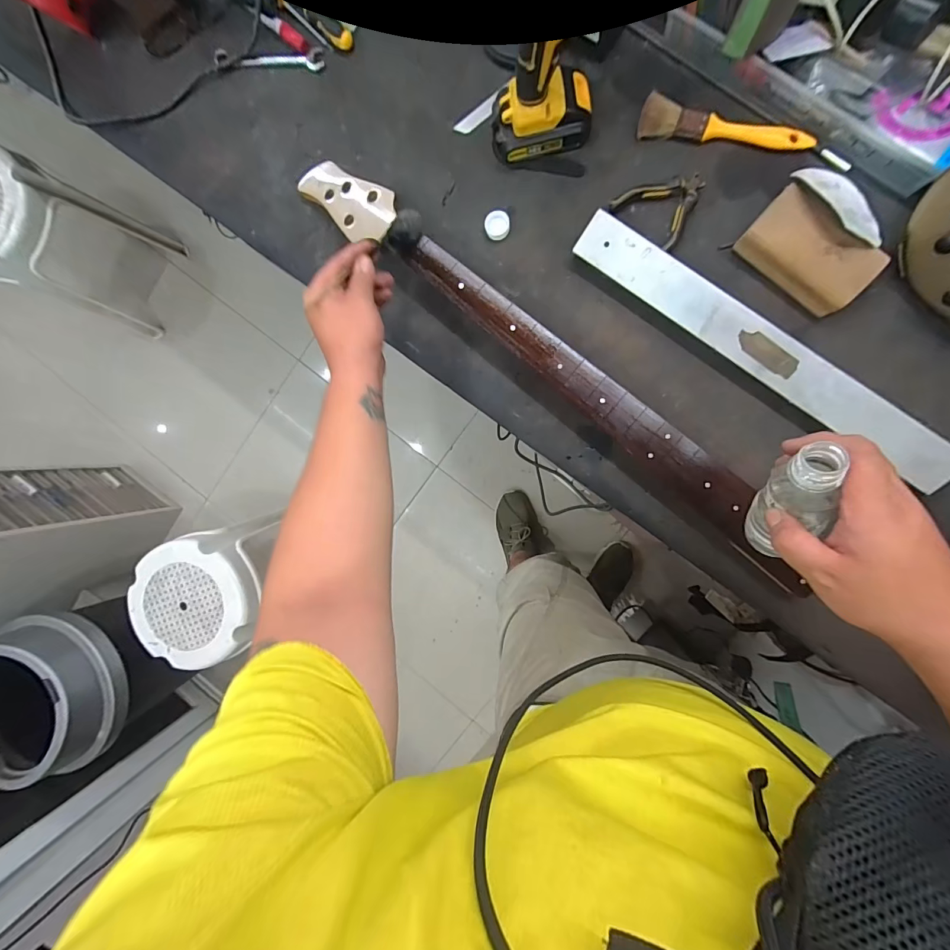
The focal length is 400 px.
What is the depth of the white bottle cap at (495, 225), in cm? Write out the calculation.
Edge pixels: (496, 209), (496, 242)
Physical span across the line of sight ~ 4.2 cm
Span in the image = 242 - 209 = 33 px
Depth = focal length * physical span / span in the image = 400 * 4.2 / 33 = 50.9 cm
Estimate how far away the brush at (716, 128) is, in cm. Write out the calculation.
Edge pixels: (637, 125), (816, 140)
Physical span across the line of sight ~ 20.8 cm
Span in the image = sqrt((816 - 637)**2 + (140 - 125)**2) = 180 px
Depth = focal length * physical span / span in the image = 400 * 20.8 / 180 = 46.2 cm
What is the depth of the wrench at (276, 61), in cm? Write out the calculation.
Edge pixels: (213, 59), (324, 62)
Physical span across the line of sight ~ 15.2 cm
Span in the image = sqrt((324 - 213)**2 + (62 - 59)**2) = 111 px
Depth = focal length * physical span / span in the image = 400 * 15.2 / 111 = 54.8 cm
